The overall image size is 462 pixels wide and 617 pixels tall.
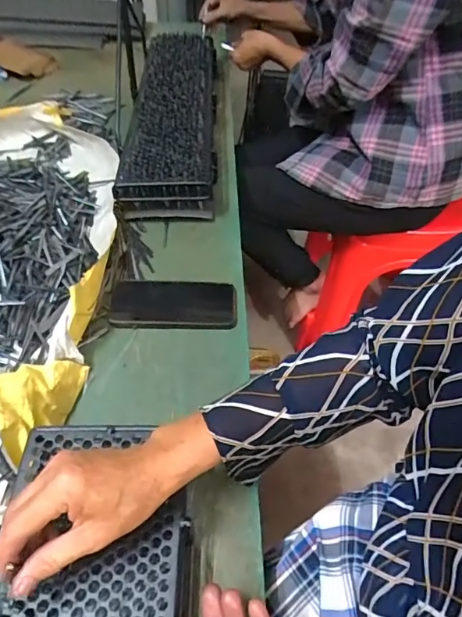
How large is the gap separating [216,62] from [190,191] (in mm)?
563

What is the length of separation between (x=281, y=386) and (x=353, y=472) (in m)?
0.837

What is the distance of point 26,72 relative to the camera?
1109 millimetres

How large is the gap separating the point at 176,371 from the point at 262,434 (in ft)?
0.663

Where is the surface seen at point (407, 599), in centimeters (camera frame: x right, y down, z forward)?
(14.0, 23.0, 35.8)

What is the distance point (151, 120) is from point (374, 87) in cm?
39.5

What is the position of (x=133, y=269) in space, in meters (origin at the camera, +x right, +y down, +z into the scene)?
(-0.141, -0.056, 0.656)

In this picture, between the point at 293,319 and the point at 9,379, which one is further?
the point at 293,319

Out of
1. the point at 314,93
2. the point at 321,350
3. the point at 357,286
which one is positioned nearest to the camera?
the point at 321,350

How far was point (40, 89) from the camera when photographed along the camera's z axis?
1060 mm

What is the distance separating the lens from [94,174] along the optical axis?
80.8cm

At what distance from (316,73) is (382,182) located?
23.6 centimetres

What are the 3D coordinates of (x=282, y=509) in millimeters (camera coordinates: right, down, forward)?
(123, 482, 1082)

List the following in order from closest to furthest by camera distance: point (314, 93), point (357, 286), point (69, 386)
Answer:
point (69, 386) < point (314, 93) < point (357, 286)

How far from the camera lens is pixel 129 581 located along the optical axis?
0.344 metres

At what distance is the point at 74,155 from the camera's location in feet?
2.784

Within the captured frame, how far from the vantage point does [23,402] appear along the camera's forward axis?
442 mm

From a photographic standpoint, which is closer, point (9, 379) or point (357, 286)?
point (9, 379)

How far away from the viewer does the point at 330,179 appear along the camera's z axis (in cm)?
87.6

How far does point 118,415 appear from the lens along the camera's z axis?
503 millimetres

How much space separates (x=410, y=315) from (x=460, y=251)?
5.7 centimetres

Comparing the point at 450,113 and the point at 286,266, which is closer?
the point at 450,113

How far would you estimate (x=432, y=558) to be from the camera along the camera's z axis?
1.010 ft
